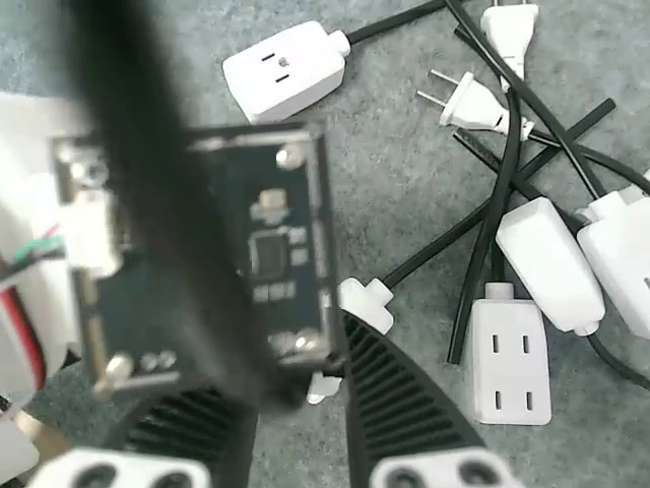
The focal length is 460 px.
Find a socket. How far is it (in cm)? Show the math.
Location: (514, 367)
Edges: (506, 283), (506, 424)
Span in the image = 424 - 283 = 141 px
Real span: about 5.6 cm
Distance = focal length * real span / span in the image = 460 * 5.6 / 141 = 18.3 cm
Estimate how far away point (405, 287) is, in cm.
20.7
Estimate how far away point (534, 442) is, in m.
0.20
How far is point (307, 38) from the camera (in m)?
0.20
